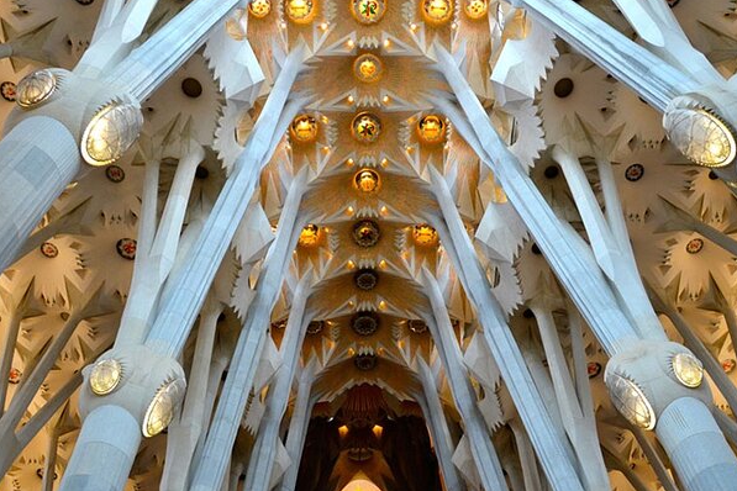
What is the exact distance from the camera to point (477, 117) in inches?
605

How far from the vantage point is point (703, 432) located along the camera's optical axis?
27.2ft

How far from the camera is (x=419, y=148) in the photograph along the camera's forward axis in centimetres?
2056

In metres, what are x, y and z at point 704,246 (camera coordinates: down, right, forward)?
(0.01, 6.84, 15.88)

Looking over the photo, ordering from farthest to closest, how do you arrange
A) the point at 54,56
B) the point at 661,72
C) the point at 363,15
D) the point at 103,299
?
the point at 363,15 → the point at 103,299 → the point at 54,56 → the point at 661,72

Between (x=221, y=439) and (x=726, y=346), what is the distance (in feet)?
37.8

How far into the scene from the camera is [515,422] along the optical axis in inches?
685

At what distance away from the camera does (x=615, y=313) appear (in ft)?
33.7

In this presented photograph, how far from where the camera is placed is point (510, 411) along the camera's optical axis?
17.4 metres

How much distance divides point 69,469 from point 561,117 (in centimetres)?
950

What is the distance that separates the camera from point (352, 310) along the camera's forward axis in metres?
23.5

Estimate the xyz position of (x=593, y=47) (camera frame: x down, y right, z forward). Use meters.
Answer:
(-2.55, 2.89, 9.99)

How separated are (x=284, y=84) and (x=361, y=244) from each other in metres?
6.65

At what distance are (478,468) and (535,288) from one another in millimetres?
5281

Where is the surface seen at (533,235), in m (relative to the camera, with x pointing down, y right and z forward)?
(-0.17, 2.63, 12.41)

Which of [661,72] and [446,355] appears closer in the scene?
[661,72]

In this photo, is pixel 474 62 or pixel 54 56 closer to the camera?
pixel 54 56

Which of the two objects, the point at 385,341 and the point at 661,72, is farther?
the point at 385,341

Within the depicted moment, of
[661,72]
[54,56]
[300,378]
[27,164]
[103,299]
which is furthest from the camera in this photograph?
[300,378]

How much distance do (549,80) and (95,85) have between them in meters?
7.87

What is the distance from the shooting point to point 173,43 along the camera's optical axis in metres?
9.56

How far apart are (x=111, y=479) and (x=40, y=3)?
8467 mm

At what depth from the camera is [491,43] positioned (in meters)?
17.3
